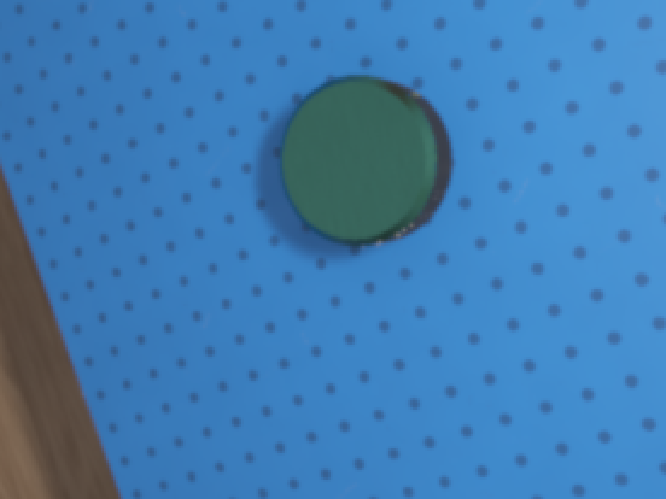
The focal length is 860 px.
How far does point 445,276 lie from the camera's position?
1.451 ft

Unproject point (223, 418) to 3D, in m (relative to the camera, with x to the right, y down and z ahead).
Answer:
(-0.065, 0.100, 0.507)

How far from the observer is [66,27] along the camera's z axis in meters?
0.532

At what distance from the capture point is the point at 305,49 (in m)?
0.466

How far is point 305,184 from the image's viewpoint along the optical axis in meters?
0.433

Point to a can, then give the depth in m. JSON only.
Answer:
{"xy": [365, 160], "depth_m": 0.418}

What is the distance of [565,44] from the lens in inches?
16.04

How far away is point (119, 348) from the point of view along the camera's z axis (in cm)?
53.6

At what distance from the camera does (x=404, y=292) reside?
45.3cm

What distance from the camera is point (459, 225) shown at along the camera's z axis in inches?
17.19
